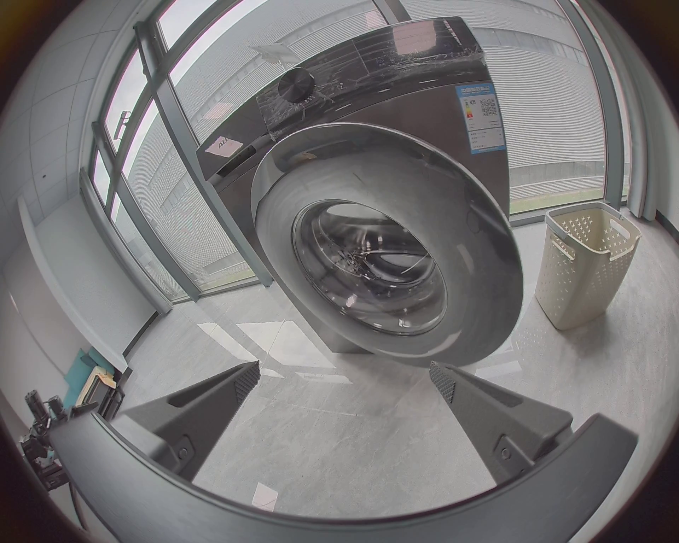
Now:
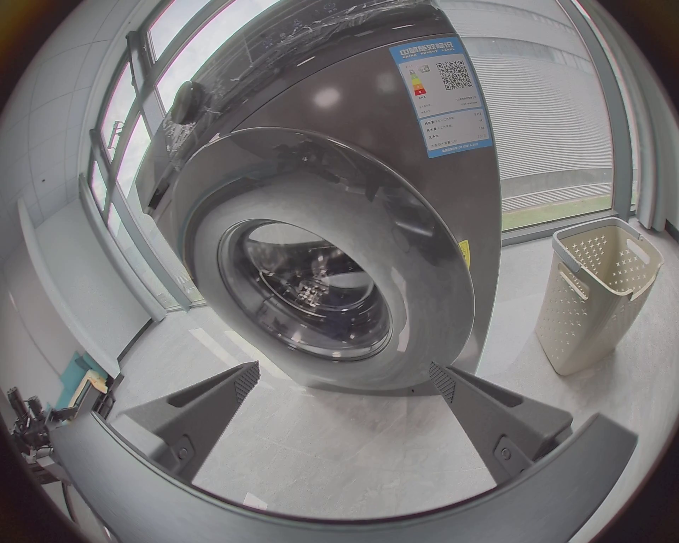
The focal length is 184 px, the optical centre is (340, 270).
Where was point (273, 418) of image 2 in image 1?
[308, 386]
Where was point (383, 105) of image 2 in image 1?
[449, 121]
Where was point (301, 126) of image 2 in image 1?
[398, 124]
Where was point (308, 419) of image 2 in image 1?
[344, 381]
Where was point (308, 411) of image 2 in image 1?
[343, 375]
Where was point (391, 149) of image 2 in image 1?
[451, 147]
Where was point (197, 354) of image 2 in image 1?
[215, 339]
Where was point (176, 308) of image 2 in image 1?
[184, 299]
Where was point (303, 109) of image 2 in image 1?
[401, 113]
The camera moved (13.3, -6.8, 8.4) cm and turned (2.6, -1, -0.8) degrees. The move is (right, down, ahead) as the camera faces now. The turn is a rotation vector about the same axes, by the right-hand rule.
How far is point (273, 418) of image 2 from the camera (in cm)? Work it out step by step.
Same point in image 1: (308, 386)
Lens distortion: too large to triangulate
Depth by eye ≈ 55.7 cm
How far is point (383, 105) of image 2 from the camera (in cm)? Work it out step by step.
Same point in image 1: (449, 121)
Lens distortion: too large to triangulate
Depth by eye ≈ 12.5 cm
